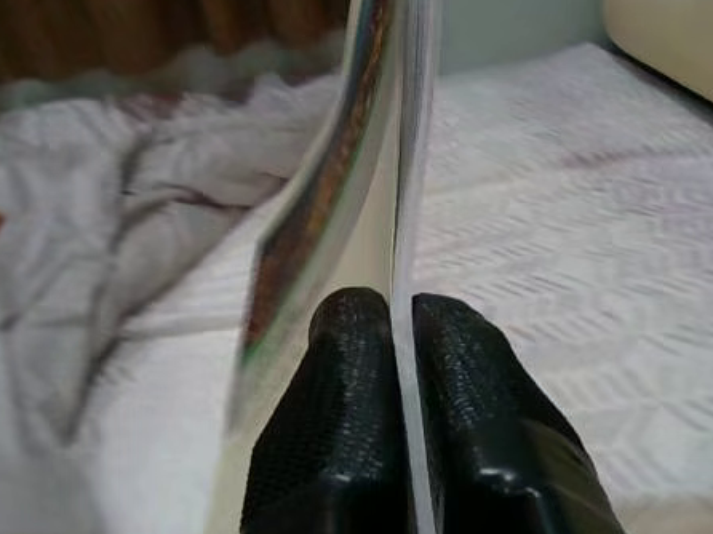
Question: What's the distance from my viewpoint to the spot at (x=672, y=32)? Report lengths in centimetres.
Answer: 90.5 cm

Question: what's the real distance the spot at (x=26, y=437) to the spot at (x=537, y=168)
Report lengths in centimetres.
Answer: 64.9 cm

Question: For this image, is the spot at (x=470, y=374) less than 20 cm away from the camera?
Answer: Yep

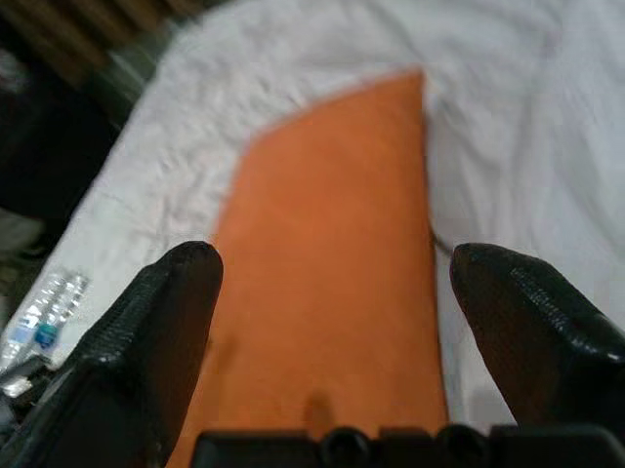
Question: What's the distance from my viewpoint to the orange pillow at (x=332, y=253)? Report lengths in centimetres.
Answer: 27.2 cm

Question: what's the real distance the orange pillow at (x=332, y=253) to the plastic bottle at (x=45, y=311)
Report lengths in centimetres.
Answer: 63.8 cm

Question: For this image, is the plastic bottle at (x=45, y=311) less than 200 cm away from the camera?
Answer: Yep

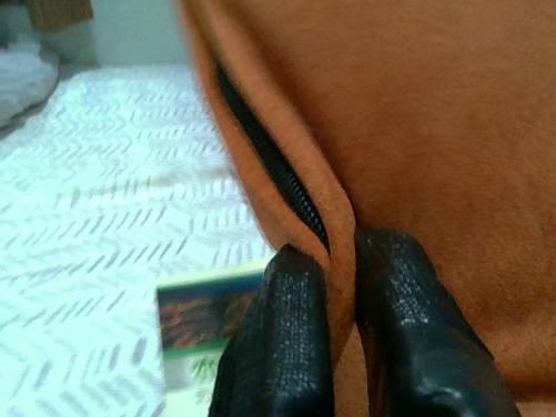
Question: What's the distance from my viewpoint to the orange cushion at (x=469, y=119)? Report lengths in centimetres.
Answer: 9.5 cm

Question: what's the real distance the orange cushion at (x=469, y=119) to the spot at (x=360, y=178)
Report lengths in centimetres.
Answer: 2.7 cm

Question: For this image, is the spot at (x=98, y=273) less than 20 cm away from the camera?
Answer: Nope

